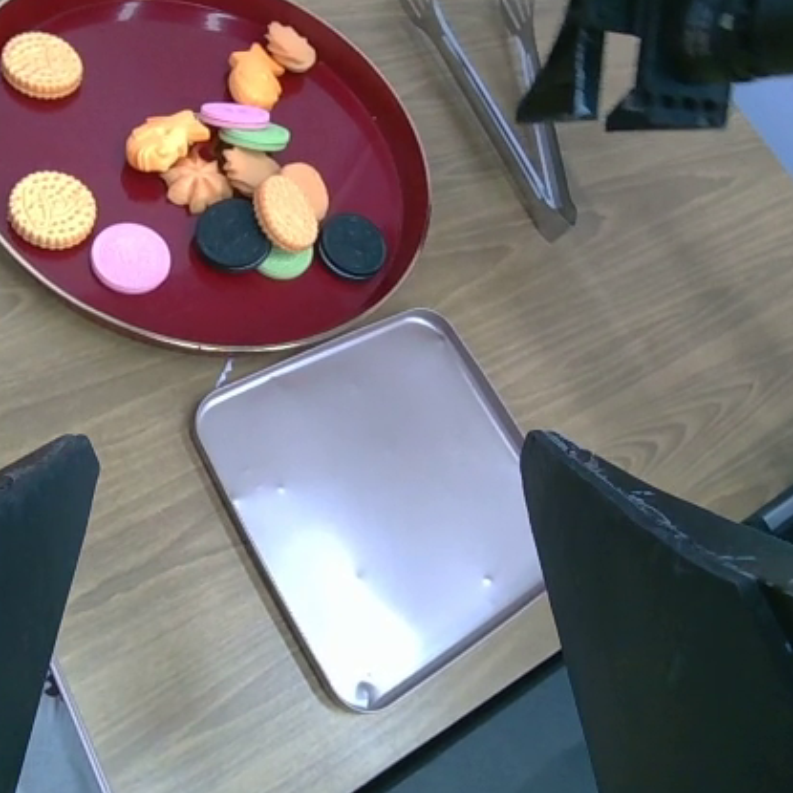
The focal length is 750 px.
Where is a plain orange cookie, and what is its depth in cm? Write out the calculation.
Position in the image: (289, 222)
Opposite edges: (265, 182), (305, 248)
Span in pixels = √((305 - 265)² + (248 - 182)²) = 77 px
Real span ≈ 4.4 cm
Distance = focal length · real span / span in pixels = 750 · 4.4 / 77 = 42.9 cm
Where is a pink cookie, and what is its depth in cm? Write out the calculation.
Position in the image: (130, 257)
Opposite edges: (90, 258), (171, 258)
Span in pixels = 171 - 90 = 81 px
Real span ≈ 4.5 cm
Distance = focal length · real span / span in pixels = 750 · 4.5 / 81 = 41.7 cm
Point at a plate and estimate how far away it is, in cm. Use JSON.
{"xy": [151, 27], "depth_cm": 51.2}
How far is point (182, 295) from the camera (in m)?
0.43
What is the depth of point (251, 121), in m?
0.47
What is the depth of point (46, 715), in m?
0.30
